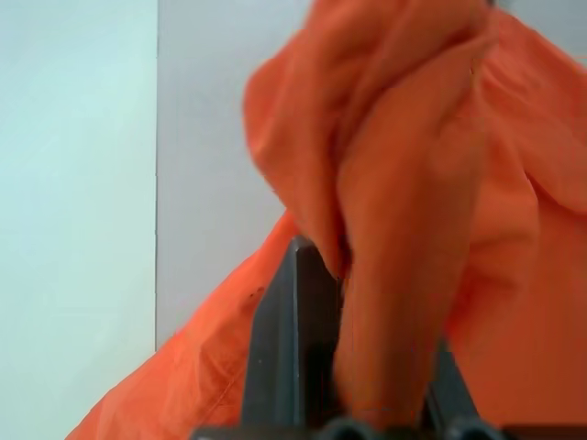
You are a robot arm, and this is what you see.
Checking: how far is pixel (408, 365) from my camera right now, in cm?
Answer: 6.9 cm
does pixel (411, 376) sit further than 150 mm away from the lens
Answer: no
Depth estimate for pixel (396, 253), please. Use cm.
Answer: 7.3 cm
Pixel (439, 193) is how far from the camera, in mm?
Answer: 74 mm
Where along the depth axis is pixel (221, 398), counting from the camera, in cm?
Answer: 10.3 cm
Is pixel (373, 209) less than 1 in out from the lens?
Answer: no
